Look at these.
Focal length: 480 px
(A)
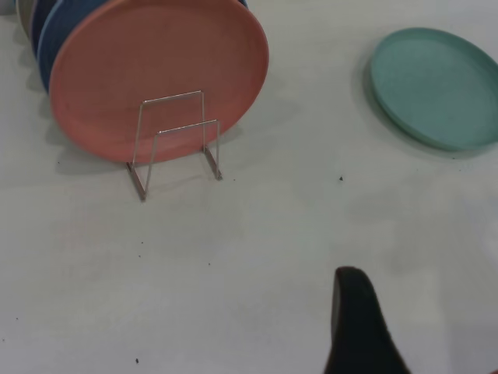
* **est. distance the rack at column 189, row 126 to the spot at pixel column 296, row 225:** 15.3 cm
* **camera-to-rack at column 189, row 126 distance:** 50.4 cm
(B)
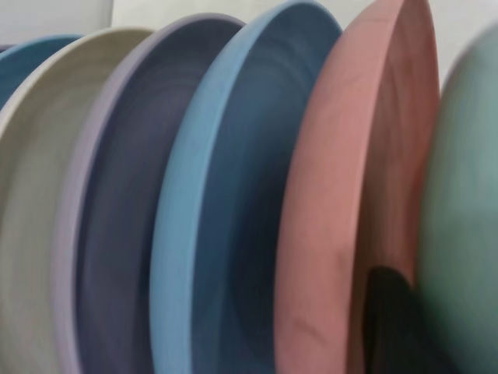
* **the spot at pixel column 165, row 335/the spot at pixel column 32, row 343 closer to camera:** the spot at pixel column 165, row 335
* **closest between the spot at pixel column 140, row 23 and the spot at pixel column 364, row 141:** the spot at pixel column 364, row 141
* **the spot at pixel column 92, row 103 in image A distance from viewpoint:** 42.9 cm
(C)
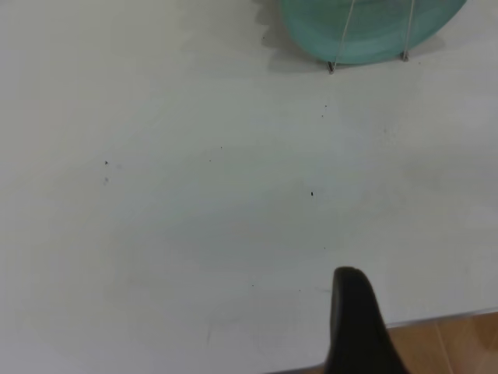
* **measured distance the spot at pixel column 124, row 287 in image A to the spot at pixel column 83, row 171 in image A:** 13.3 cm
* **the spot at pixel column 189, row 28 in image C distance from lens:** 58.6 cm
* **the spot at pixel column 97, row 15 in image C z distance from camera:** 60.6 cm
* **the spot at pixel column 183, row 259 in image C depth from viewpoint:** 45.0 cm
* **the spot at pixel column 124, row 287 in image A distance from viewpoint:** 44.1 cm
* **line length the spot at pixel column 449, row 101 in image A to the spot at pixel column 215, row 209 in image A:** 35.0 cm
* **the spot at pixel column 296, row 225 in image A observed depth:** 50.3 cm
